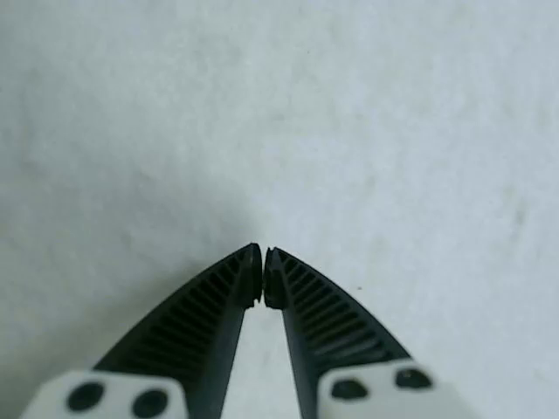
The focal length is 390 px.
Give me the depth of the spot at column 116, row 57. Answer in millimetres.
150 millimetres
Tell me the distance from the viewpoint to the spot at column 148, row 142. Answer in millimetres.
152 millimetres
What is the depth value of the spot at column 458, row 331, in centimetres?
18.7 centimetres
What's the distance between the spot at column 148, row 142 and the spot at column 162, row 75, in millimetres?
27 millimetres
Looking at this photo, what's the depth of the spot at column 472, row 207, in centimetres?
19.1 centimetres
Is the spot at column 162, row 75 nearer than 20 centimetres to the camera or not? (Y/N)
Y
